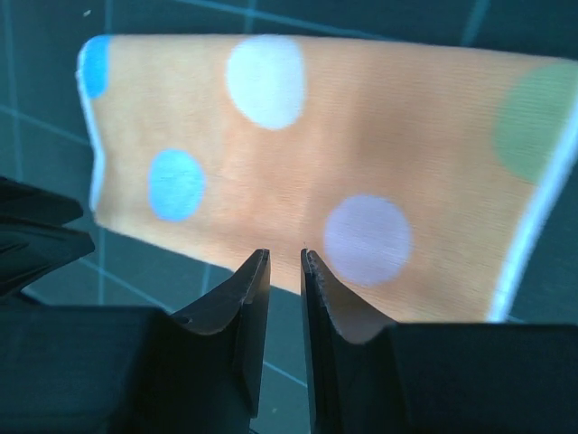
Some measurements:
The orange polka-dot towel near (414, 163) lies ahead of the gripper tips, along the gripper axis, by 3.4 centimeters.
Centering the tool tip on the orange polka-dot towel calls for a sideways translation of 5.6 centimeters right.
